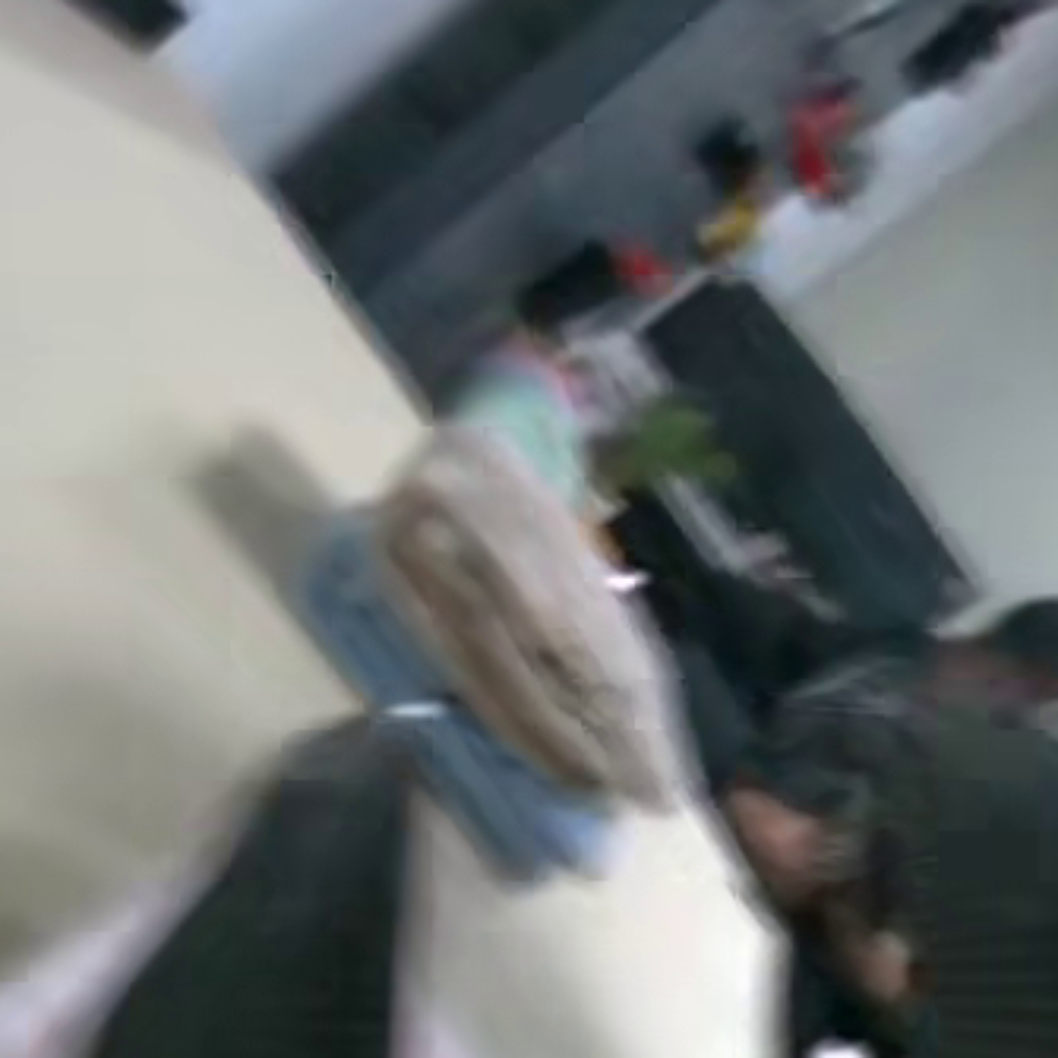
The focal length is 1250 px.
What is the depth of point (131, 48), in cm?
77.1
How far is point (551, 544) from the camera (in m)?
0.50
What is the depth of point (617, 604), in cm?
53.8
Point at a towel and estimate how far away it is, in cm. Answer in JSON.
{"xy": [494, 573], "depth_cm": 45.6}
